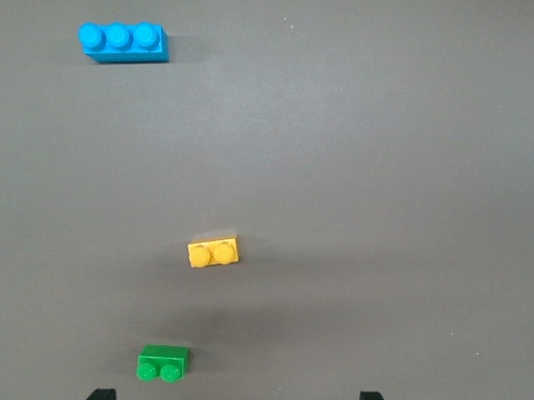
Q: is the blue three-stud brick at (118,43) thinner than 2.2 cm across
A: No
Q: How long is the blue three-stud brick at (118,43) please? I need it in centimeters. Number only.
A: 9.9
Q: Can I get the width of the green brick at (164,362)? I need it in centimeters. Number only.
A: 6.7
